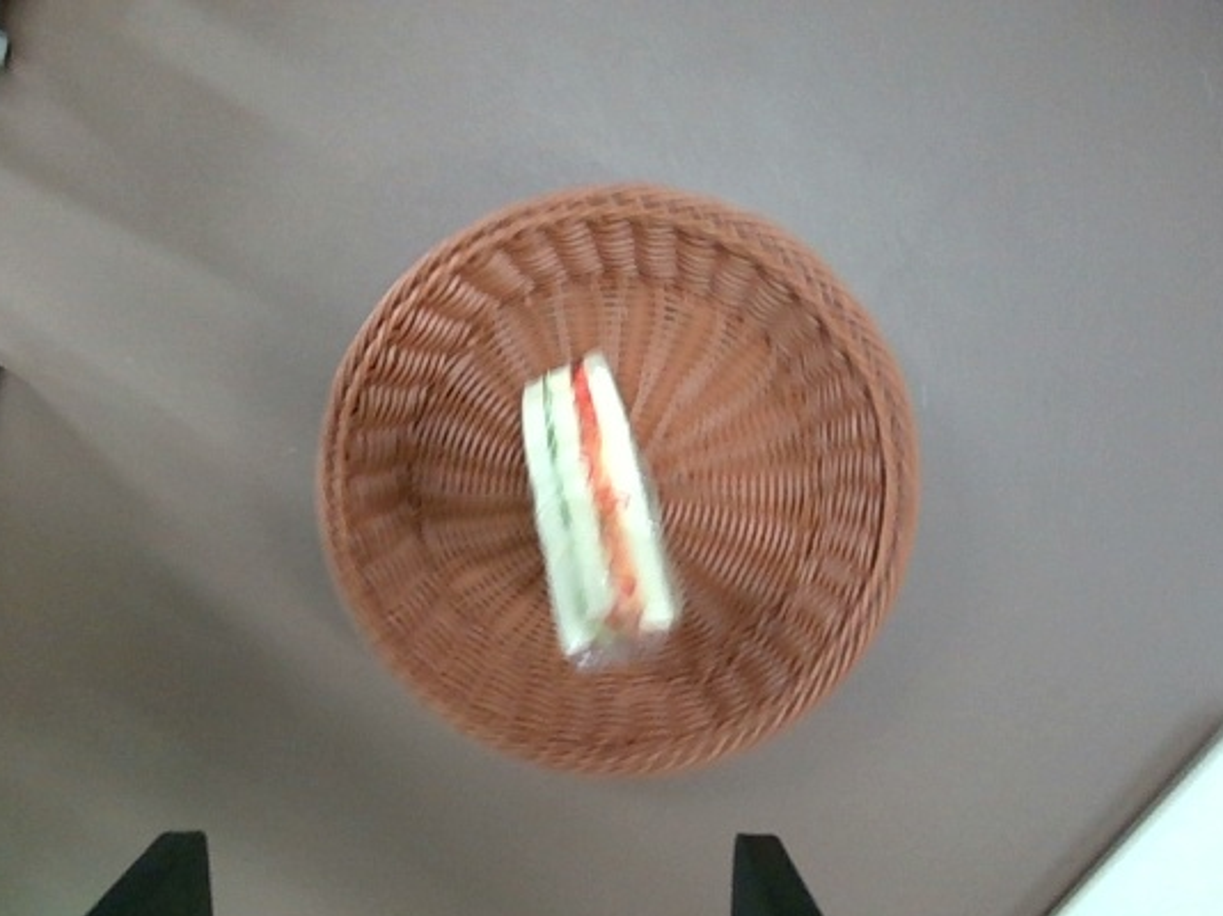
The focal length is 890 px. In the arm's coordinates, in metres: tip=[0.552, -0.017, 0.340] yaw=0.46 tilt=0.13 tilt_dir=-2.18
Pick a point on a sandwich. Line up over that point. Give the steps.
Sandwich: at (601, 516)
Going straight down, the gripper lands at: (574, 562)
Gap right in the image: about 0.010 m
Gap up in the image: about 0.018 m
Image right, in the arm's axes = (cos(yaw), sin(yaw)) = (cos(0.46), sin(0.46)) = (0.896, 0.444)
Image up, in the arm's axes = (-sin(yaw), cos(yaw)) = (-0.444, 0.896)
Move = gap right * image right + gap up * image up = 0.010 * (0.896, 0.444) + 0.018 * (-0.444, 0.896) = (0.001, 0.021) m
New position = tip + move = (0.552, -0.017) + (0.001, 0.021) = (0.553, 0.004) m
Distance to move = sqrt(0.001^2 + 0.021^2) = 0.021 m
Lined up before the move (within 0.02 m)? 0.021 >= 0.02, so no
